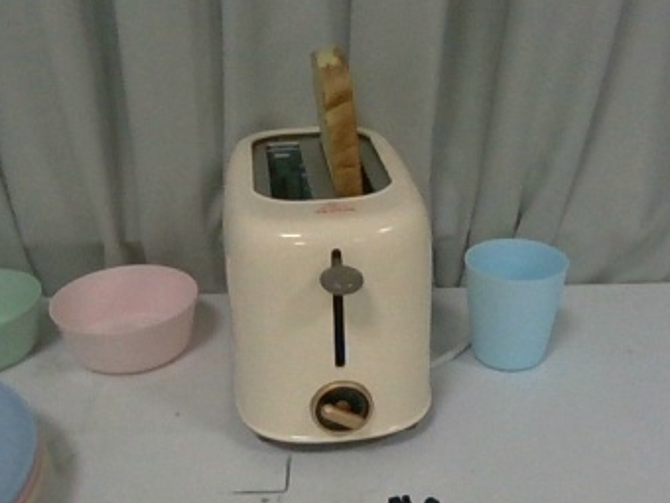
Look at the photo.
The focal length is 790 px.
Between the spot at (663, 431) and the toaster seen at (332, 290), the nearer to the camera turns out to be the toaster seen at (332, 290).
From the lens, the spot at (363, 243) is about 18.1 in away.
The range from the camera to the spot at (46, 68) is 24.3 in.
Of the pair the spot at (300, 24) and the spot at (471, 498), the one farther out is the spot at (300, 24).
